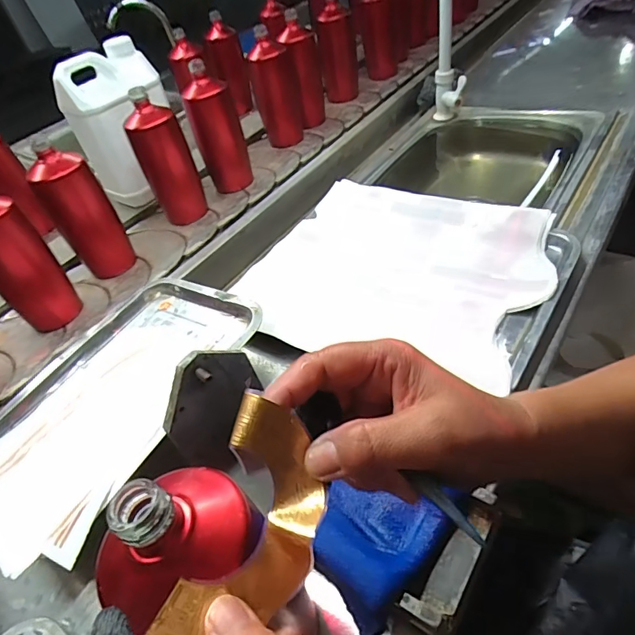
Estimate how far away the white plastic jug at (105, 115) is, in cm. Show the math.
Endpoints: (74, 55), (152, 200)
True span ≈ 28.4 cm
Span in the image = √((152 − 74)² + (200 − 55)²) = 165 px
Focal length ≈ 450 px
Distance = focal length × true span / span in the image = 450 × 28.4 / 165 = 77.5 cm
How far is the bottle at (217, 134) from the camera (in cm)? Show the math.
Endpoints: (193, 59), (239, 191)
True span ≈ 24.3 cm
Span in the image = √((239 − 193)² + (191 − 59)²) = 140 px
Distance = focal length × true span / span in the image = 450 × 24.3 / 140 = 78.1 cm
